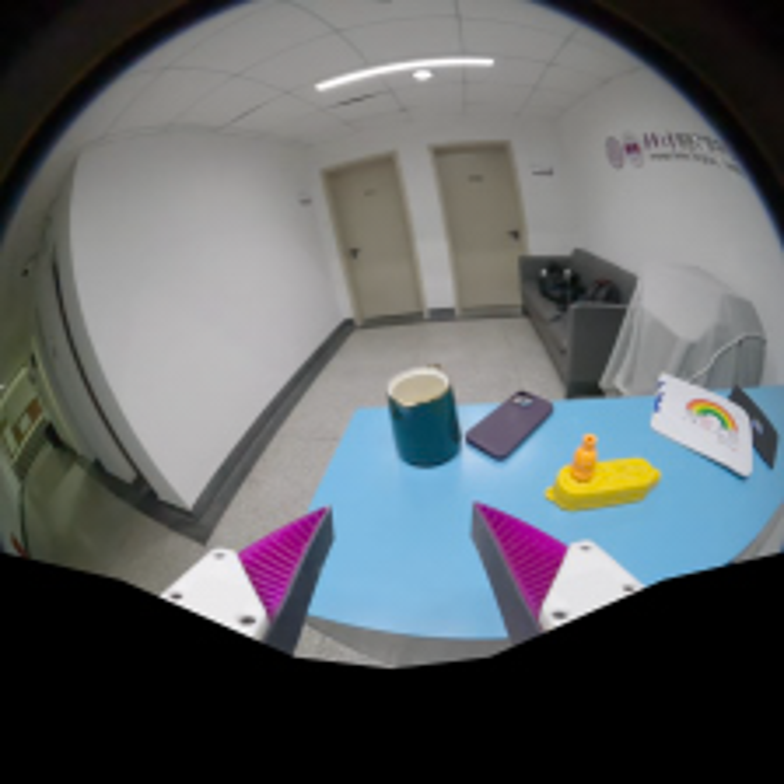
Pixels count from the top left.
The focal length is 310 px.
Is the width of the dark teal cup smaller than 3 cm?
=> No.
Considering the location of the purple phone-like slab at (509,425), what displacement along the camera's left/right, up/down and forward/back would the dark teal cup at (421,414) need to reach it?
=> Right: 15.1 cm, down: 2.5 cm, forward: 7.4 cm.
